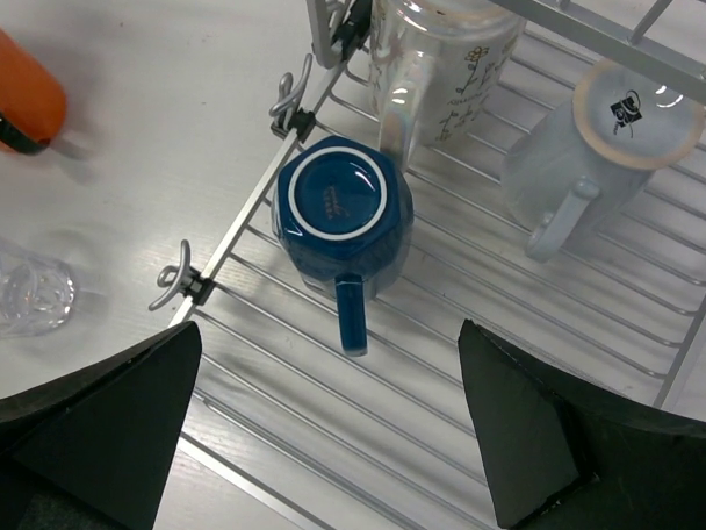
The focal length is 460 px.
> How far ahead of the fingertips, along the gripper's axis, is the dish rack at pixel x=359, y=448?
0.042 m
> How far away from the viewer does the orange mug at pixel x=13, y=99 sit?
0.346 m
> What is the remaining forward travel for the fingers to reach the white mug at pixel x=591, y=156?
0.127 m
> I need to center on the orange mug at pixel x=13, y=99. Shift left or right?
left
> Find the distance between the blue mug at pixel x=343, y=212 and the camera.
0.216 m
> Check: the dish rack lies to the left of the end effector?
nope
> What is the lateral distance, with direction, from the gripper tips to the blue mug at pixel x=343, y=212?
0.004 m right
